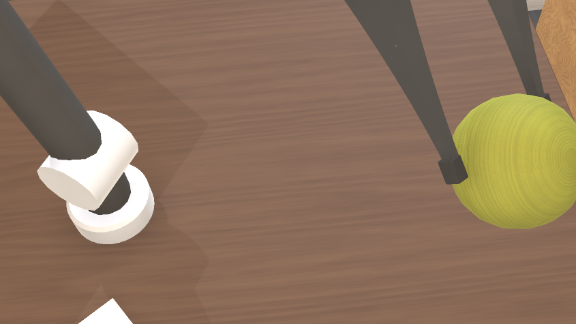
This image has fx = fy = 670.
Query: is the point at (x=118, y=57) more distant from the lens than the point at (x=254, y=225)
Answer in JSON.
Result: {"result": true}
Query: What's the camera depth reading for the point at (x=501, y=104)? (in cm) A rough figure will do. Answer in JSON.
Result: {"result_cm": 38}
Query: Tell me how far into the scene the point at (x=127, y=158) sits, measured from the camera. (in cm) A rough figure will do. Answer in JSON.
Result: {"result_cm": 69}
Query: Please tell me the depth of the point at (x=369, y=41) as seen from the camera. (in cm) A rough figure will do. Answer in JSON.
Result: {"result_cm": 90}
Query: Camera-to-point at (x=542, y=148) range? (in cm) A rough figure will do. Answer in JSON.
Result: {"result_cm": 36}
Query: I need to know: is the point at (x=464, y=135) over 80 centimeters from the camera? Answer in JSON.
Result: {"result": false}
Query: Could you work out the distance between the point at (x=501, y=104) and the point at (x=369, y=41)? (in cm) A rough figure will do. Answer in JSON.
Result: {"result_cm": 53}
